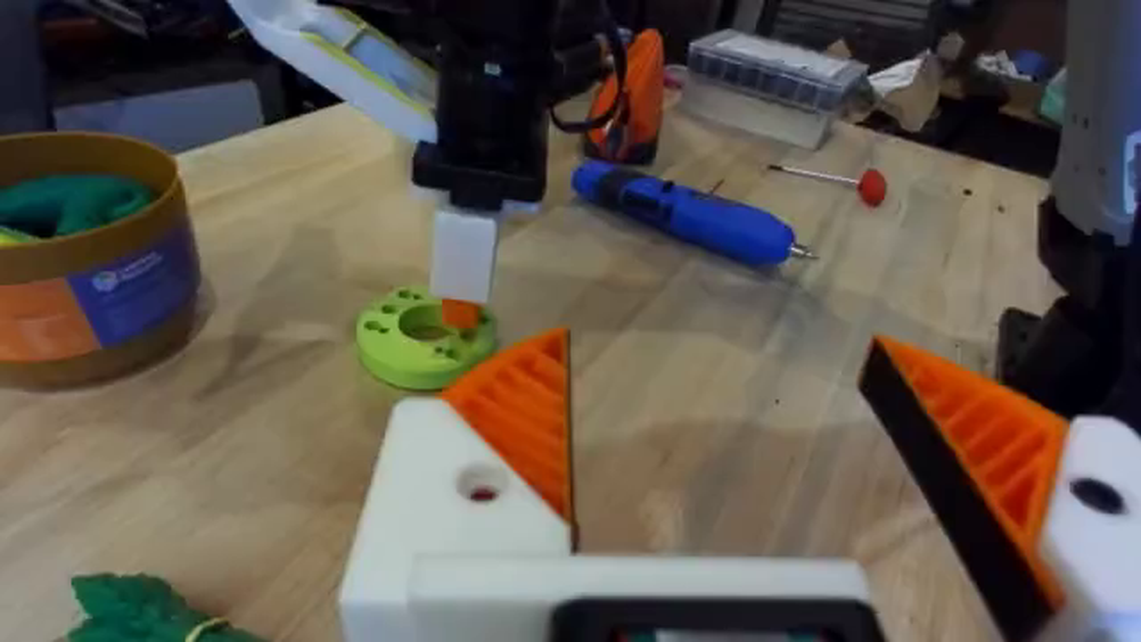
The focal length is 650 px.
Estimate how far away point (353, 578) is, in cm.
11.3
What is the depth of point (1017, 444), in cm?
16.2
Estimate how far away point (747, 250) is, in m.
0.539
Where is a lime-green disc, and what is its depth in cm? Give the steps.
Pixel: (418, 353)
Edges: (357, 338), (494, 338)
Apparent span = 494 - 357 = 137 px
Physical span ≈ 8.4 cm
Distance from the camera = focal length * physical span / apparent span = 650 * 8.4 / 137 = 39.9 cm
